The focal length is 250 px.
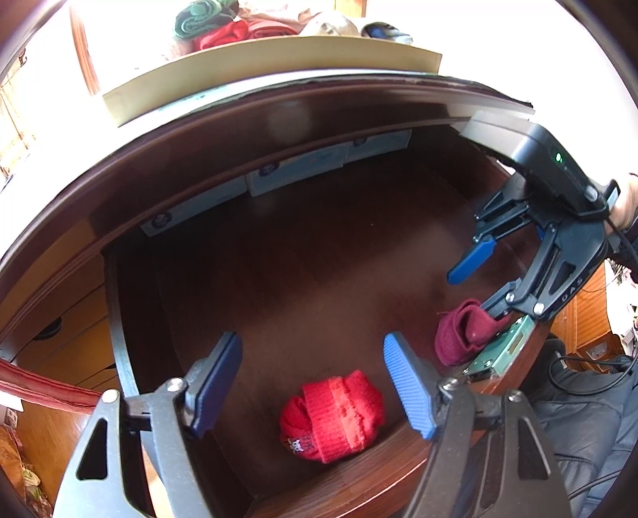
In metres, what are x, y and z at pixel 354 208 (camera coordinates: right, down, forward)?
(0.058, -0.088, 0.324)

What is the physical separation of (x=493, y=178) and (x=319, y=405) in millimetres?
384

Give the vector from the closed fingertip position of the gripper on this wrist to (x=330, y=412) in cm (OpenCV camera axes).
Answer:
(1.5, 7.8, 4.4)

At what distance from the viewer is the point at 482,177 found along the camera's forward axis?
0.967ft

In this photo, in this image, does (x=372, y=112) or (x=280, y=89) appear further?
(x=372, y=112)

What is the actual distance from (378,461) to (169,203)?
24.9 cm

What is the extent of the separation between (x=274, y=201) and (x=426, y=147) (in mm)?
296

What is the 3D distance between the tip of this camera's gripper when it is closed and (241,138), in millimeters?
132

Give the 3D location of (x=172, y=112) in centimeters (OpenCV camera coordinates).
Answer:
(-8.3, -9.6, 10.4)

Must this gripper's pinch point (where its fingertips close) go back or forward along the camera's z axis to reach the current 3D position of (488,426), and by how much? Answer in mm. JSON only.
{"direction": "back", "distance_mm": 74}

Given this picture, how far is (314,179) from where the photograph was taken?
0.35 meters

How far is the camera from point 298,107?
0.14 m

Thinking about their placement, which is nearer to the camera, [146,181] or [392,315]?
[146,181]

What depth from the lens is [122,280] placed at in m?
0.17

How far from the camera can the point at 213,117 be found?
4.31 inches

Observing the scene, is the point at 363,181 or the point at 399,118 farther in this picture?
the point at 363,181

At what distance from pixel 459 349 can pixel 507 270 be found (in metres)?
0.21

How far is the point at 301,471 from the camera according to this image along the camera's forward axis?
16.5 centimetres

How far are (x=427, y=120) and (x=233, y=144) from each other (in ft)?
0.71

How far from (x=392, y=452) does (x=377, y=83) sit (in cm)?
27.9

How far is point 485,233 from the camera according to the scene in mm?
178

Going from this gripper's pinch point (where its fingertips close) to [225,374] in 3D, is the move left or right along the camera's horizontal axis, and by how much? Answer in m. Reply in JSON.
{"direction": "left", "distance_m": 0.035}

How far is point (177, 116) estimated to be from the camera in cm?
9.8

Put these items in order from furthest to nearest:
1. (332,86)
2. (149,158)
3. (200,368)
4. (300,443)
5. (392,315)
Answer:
(392,315) → (300,443) → (332,86) → (149,158) → (200,368)

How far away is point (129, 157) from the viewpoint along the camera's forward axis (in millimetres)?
96

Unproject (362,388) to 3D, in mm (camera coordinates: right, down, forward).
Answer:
(42, 97, 186)

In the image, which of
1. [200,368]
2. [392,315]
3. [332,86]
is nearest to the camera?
[200,368]
